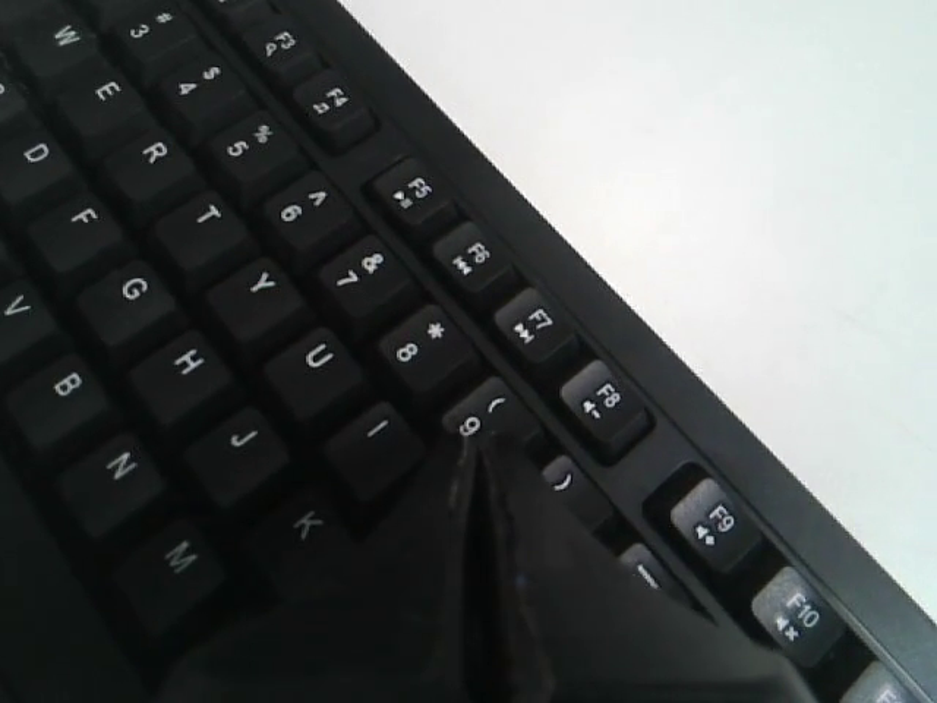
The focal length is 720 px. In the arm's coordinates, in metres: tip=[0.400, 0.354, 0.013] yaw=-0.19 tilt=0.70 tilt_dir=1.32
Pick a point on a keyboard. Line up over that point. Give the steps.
Keyboard: at (221, 293)
Where the gripper would land: (472, 527)
Gap right in the picture ≈ -0.049 m
Gap up in the picture ≈ 0.043 m
Picture right, in the arm's axes = (cos(yaw), sin(yaw)) = (cos(-0.19), sin(-0.19)) = (0.982, -0.189)
Picture up, in the arm's axes = (-sin(yaw), cos(yaw)) = (0.189, 0.982)
Move = gap right × picture right + gap up × picture up = -0.049 × (0.982, -0.189) + 0.043 × (0.189, 0.982) = (-0.040, 0.051) m
Target = tip + move = (0.400, 0.354) + (-0.040, 0.051) = (0.360, 0.405) m
Length of the move = √((-0.040)² + 0.051²) = 0.065 m
Lined up before moving (within 0.02 m)? 0.065 ≥ 0.02, so no
